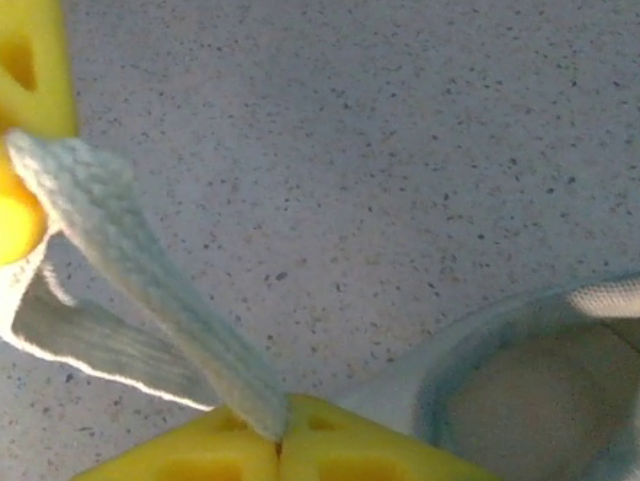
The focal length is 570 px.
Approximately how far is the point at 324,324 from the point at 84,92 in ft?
0.701

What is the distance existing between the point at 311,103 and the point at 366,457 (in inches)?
10.29

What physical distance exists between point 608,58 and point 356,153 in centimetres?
14.3

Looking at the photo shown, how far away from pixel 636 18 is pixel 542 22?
49 millimetres

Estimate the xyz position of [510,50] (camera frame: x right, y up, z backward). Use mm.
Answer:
(104, 105, -317)

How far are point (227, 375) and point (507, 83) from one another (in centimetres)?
27.7

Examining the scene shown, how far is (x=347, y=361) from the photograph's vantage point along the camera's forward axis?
9.48 inches

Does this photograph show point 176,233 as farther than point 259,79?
No

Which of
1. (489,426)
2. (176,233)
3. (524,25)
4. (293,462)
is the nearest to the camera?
(293,462)

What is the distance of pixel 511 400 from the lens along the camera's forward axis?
0.733ft

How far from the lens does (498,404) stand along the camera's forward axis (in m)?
0.223

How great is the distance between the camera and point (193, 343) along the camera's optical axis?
0.068 m

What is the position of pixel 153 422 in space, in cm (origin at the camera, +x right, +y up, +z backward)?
(-7.0, -7.5, -23.5)

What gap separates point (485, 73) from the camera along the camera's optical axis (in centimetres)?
31.0

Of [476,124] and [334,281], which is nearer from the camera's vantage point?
[334,281]

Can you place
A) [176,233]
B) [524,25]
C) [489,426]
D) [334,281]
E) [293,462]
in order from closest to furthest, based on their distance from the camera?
1. [293,462]
2. [489,426]
3. [334,281]
4. [176,233]
5. [524,25]

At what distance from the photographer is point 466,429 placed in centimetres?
22.0

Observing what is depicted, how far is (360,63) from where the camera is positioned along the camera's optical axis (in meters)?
0.324

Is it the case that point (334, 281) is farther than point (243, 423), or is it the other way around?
point (334, 281)

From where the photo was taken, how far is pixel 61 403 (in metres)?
0.242

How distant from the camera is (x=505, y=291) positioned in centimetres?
24.9

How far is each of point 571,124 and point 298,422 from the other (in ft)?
0.844

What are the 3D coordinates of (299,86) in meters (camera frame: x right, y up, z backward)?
(-0.012, 0.088, -0.320)
